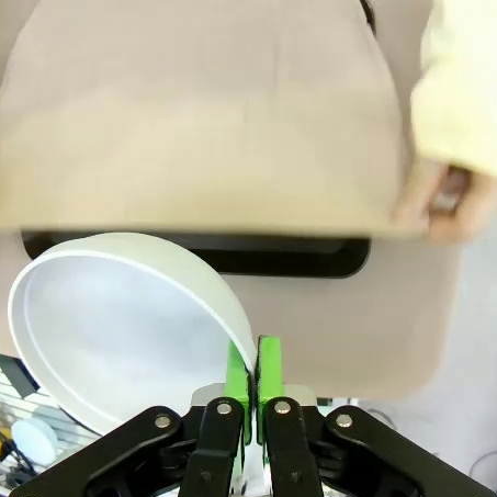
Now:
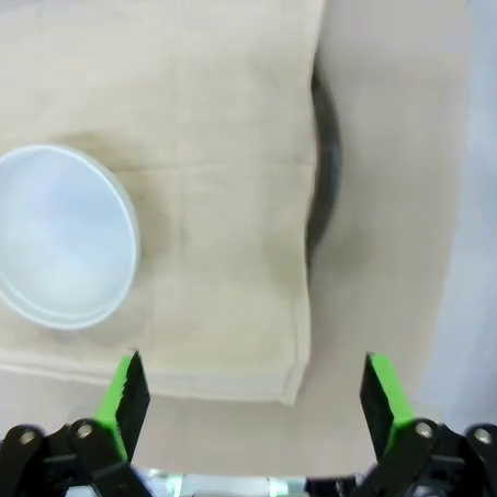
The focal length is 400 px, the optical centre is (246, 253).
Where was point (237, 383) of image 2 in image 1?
[314, 300]
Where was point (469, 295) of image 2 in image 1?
[496, 308]
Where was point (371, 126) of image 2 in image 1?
[408, 112]
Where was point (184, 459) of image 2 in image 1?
hidden
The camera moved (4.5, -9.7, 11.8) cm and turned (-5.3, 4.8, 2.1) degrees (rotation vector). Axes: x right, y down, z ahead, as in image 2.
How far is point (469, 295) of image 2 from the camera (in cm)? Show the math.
In image 1: (496, 308)
Lens distortion: too large to triangulate
Estimated depth ≈ 124.5 cm
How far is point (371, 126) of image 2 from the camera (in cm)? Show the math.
In image 1: (408, 112)
Lens distortion: too large to triangulate
Estimated depth ≈ 23.6 cm
